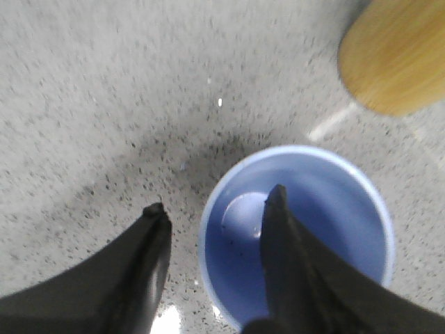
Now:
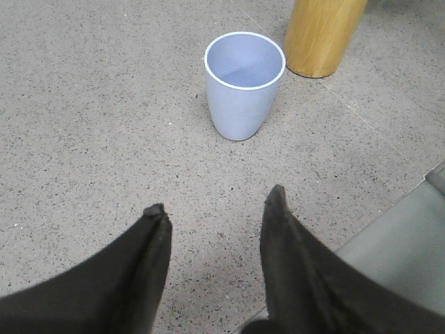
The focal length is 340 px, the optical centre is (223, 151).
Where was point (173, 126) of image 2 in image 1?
hidden
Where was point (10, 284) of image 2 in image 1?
out of view
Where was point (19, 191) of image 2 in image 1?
out of view
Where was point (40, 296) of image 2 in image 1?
on the gripper
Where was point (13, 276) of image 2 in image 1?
out of view
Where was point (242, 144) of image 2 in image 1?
hidden
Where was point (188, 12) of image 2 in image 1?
out of view
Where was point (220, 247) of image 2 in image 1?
out of view
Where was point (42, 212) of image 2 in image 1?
out of view
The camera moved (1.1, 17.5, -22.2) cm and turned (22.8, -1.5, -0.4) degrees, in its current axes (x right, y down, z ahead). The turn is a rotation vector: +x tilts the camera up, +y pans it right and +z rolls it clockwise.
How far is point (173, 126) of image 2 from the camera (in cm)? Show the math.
Match in image 1: hidden, so can't triangulate
Depth by eye ≈ 41.6 cm
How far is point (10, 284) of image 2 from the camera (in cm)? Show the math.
Match in image 1: out of view, so can't triangulate
Depth by eye ≈ 31.3 cm
